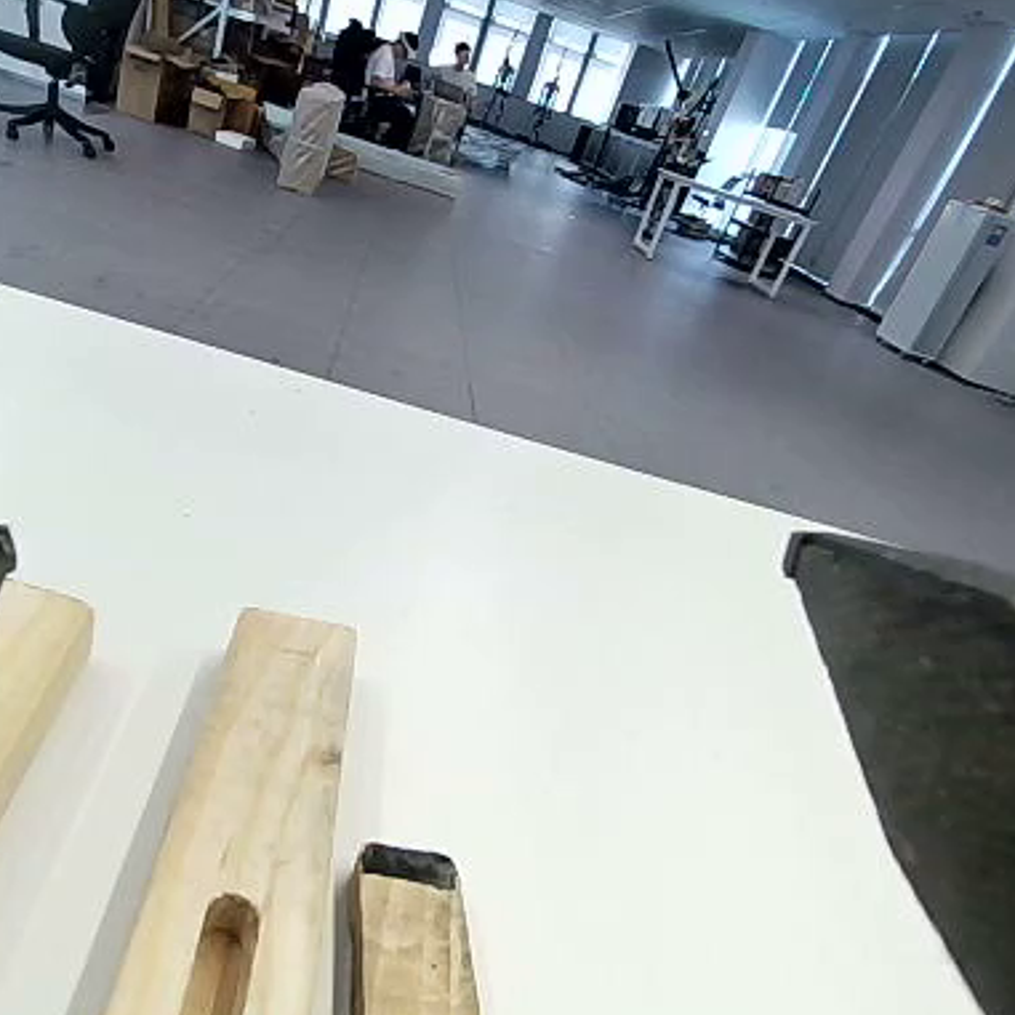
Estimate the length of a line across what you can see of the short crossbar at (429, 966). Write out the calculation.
Real size ≈ 2.6 cm
Edges: (348, 968), (473, 966)
Size in the image = √((473 − 348)² + (968 − 966)²) = 125 px
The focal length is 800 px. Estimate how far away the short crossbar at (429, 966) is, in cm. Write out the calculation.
Distance = focal length × real size ÷ size in the image = 800 × 2.6 ÷ 125 = 16.6 cm
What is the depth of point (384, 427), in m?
0.417
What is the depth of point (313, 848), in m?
0.169
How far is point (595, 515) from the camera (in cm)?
40.1
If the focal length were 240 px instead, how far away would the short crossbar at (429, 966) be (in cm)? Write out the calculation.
Distance = focal length × real size ÷ size in the image = 240 × 2.6 ÷ 125 = 5.0 cm
